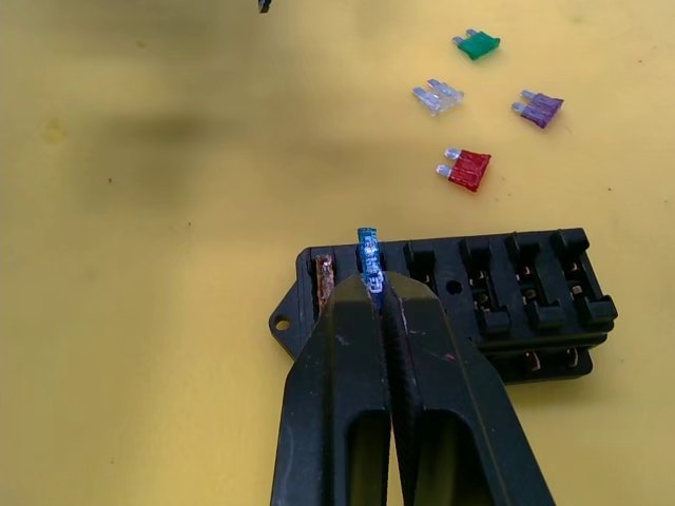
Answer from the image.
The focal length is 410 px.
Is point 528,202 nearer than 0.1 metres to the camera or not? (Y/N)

N

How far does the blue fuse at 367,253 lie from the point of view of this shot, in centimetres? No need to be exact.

11

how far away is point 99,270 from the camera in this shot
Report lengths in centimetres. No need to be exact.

15

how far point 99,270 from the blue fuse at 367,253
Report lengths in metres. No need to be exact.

0.10

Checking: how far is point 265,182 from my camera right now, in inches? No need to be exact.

7

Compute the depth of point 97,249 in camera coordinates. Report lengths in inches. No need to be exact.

6

